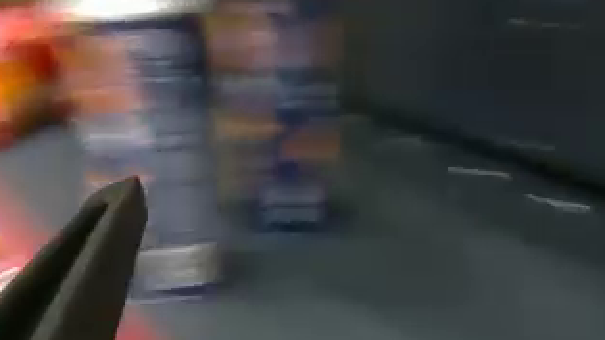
Between the surface at [39, 227] and the surface at [266, 221], the distance is 18.9 centimetres.
Along the optical axis, the surface at [39, 227] is offset behind the surface at [444, 329] by 11.3 centimetres.
The distance between the lens and the surface at [47, 283] is 9.8 centimetres.
The surface at [47, 283] and the surface at [145, 45] sit about 29.7 centimetres from each other.
The distance between the camera and the surface at [483, 8] comes out to 51.4 centimetres.
Measured in 3D, the distance from the surface at [483, 8] to the surface at [550, 208] is 17.3 centimetres.
